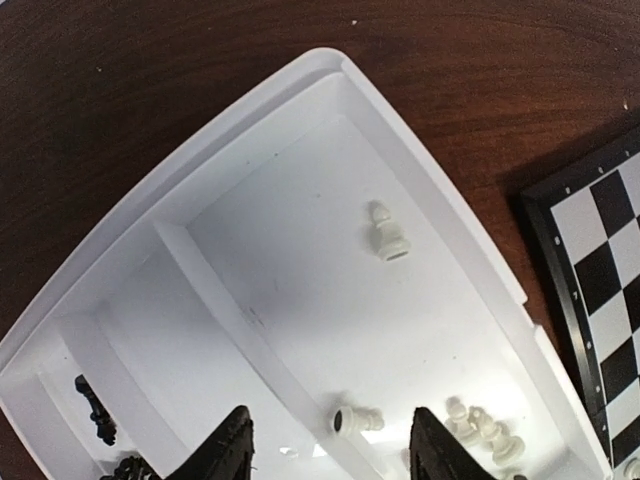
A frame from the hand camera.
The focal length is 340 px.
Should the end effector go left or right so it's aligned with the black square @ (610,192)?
right
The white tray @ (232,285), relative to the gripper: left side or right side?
left
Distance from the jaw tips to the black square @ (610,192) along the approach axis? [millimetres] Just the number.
84
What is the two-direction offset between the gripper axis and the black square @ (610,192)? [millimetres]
right: 158, up: 57
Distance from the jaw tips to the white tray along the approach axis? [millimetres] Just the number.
73
